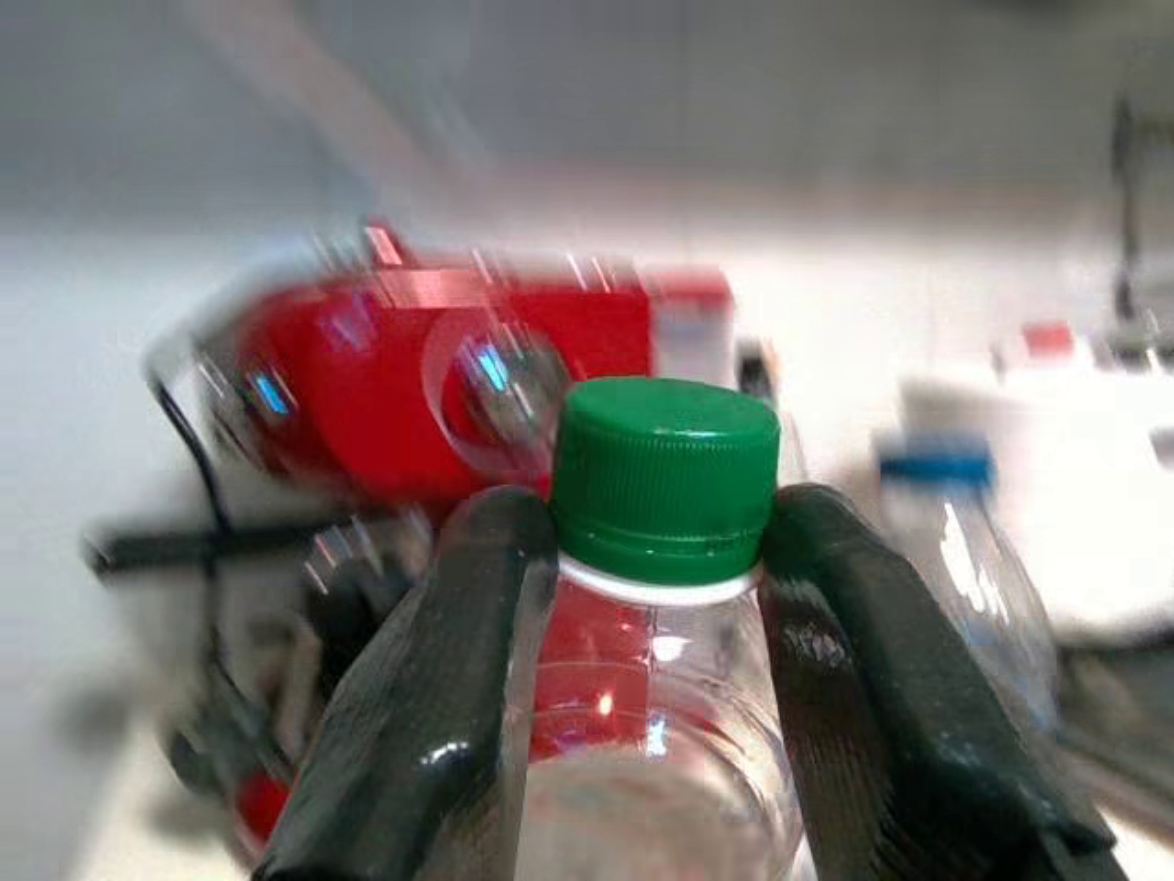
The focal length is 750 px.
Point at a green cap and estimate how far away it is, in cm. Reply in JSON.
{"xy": [664, 476], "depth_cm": 8.4}
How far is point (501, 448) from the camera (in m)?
0.327
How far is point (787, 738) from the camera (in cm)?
8.8
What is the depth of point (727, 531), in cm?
8.7
